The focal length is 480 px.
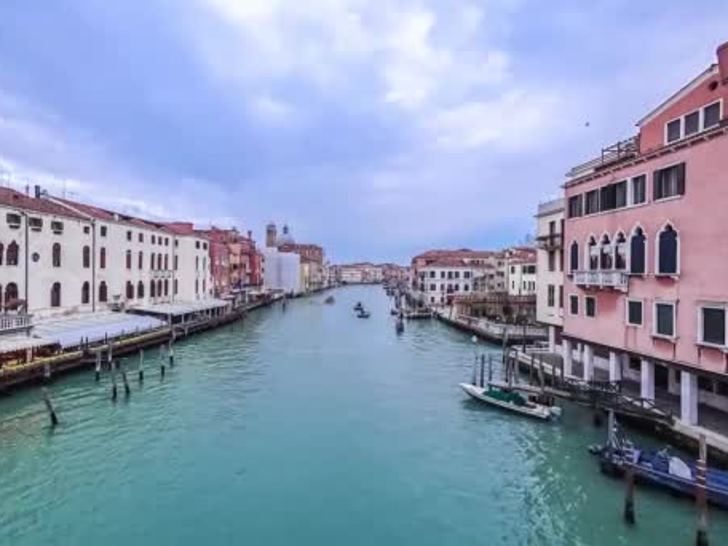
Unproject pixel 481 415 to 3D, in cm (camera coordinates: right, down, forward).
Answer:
(442, 548, 1883)

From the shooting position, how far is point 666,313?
15246 mm

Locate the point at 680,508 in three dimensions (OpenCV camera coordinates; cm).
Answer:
(704, 528, 1142)

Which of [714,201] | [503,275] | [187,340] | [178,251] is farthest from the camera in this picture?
[503,275]

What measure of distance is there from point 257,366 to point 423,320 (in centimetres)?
3353

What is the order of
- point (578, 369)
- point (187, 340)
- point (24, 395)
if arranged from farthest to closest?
point (187, 340) > point (578, 369) > point (24, 395)

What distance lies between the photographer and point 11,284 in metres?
24.7

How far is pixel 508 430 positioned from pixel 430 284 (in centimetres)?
5314

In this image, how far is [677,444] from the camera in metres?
14.8

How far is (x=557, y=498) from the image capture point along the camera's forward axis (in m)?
12.3

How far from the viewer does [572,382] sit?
18960 millimetres

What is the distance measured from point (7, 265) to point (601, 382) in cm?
2866

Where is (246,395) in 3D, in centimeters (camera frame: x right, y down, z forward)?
(-525, 542, 2088)

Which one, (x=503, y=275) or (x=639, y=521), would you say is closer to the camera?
(x=639, y=521)

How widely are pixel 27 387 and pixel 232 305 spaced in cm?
3587

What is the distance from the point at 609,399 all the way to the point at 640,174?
24.5ft

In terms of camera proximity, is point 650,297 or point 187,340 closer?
point 650,297

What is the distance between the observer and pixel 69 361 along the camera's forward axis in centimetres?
2254

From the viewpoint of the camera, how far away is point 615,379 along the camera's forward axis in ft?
60.1

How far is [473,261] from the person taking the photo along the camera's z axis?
77448 millimetres

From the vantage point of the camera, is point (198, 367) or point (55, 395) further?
point (198, 367)

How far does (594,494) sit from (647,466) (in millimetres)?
1403

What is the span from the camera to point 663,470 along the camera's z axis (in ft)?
39.7
